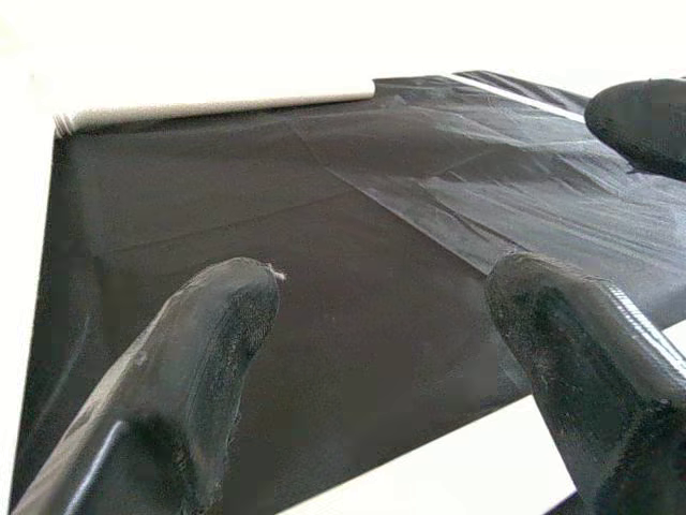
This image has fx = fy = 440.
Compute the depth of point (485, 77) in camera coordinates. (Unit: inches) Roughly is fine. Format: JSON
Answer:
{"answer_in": 35}
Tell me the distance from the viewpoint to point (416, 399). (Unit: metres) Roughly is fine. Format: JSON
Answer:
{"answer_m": 0.22}
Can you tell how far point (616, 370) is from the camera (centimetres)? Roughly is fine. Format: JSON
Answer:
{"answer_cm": 6}
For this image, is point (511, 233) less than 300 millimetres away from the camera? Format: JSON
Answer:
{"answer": false}
